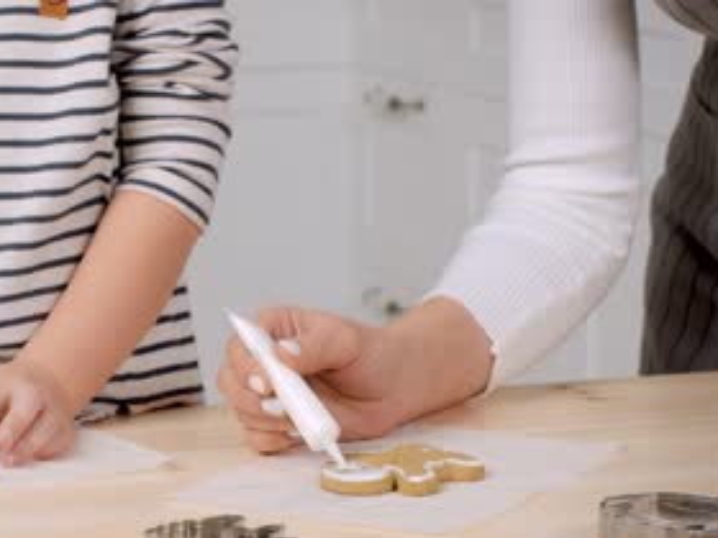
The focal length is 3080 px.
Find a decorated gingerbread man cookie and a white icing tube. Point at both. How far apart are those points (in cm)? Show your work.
Decorated gingerbread man cookie: pixel (401, 470), depth ≈ 180.9 cm
White icing tube: pixel (293, 393), depth ≈ 186.5 cm
Offset in the image plane ≈ 7.5 cm
Depth offset = 186.5 - 180.9 = 5.6 cm
Straight-line distance = sqrt(offset in the image plane^2 + depth offset^2) = sqrt(7.5^2 + 5.6^2) = 9.4 cm
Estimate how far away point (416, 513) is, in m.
1.75
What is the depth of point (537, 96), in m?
2.14
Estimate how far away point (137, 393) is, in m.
2.35
